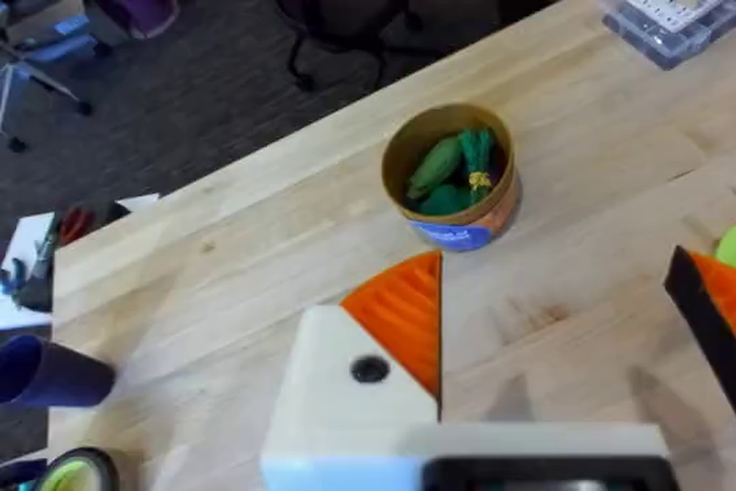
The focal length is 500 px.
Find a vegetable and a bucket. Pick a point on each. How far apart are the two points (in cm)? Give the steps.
Vegetable: at (447, 161), depth ≈ 53.1 cm
Bucket: at (457, 205), depth ≈ 51.9 cm
Difference across the image ≈ 4.9 cm
Depth difference = 53.1 − 51.9 = 1.2 cm
Distance = √(difference across the image² + depth difference²) = √(4.9² + 1.2²) = 5.0 cm
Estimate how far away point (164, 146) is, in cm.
219.9
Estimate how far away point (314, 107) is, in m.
2.036
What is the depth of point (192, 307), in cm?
62.8
